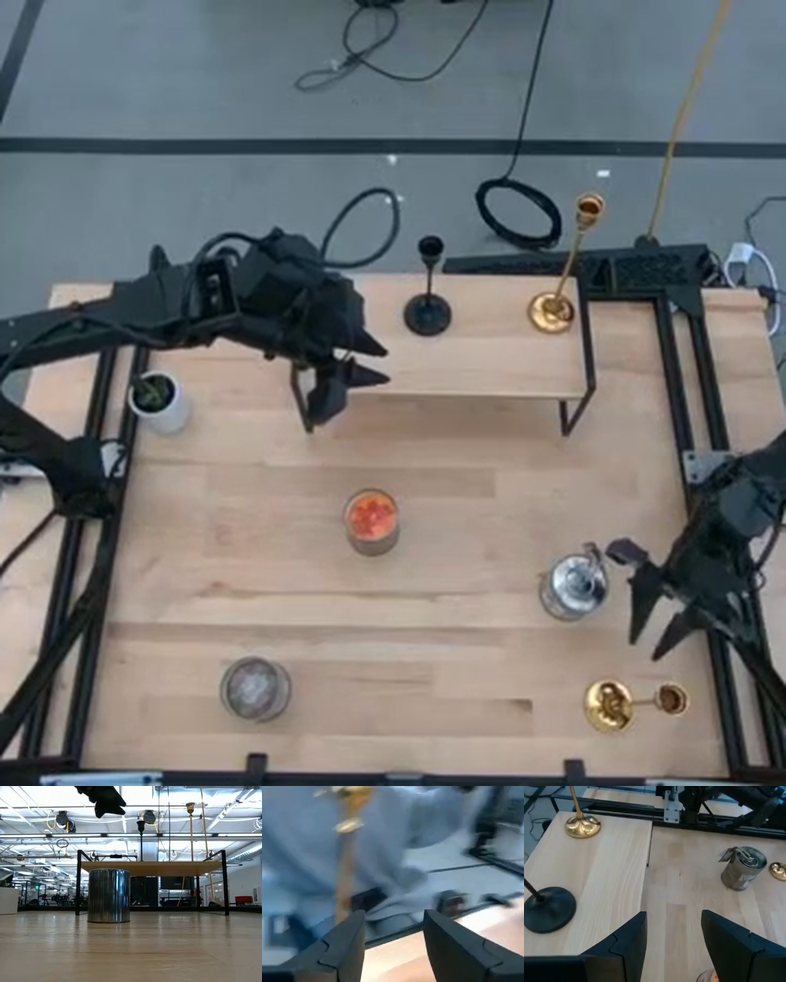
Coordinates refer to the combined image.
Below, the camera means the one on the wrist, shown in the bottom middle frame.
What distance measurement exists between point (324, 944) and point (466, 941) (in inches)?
1.72

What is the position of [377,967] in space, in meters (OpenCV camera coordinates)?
(-0.021, 0.110, 0.310)

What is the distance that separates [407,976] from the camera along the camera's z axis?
0.305 m

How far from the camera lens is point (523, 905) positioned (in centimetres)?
57.9

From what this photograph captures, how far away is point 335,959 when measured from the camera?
0.200ft

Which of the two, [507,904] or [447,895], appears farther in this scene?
[507,904]

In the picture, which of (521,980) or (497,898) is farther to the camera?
(497,898)

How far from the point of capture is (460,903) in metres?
0.429

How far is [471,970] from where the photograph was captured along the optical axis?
68 mm

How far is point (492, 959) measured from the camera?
0.064 meters

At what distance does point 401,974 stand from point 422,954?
57 mm

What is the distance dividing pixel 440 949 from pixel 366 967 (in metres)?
0.240

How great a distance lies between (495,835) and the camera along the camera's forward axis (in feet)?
2.605

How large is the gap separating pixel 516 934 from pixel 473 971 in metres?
0.438

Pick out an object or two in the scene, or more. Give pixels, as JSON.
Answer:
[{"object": "blurred gold stem", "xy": [349, 841]}]

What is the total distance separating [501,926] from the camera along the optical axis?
466 millimetres

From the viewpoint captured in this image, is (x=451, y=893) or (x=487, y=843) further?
(x=487, y=843)

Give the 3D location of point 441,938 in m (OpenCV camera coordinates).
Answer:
(0.017, 0.020, 0.086)
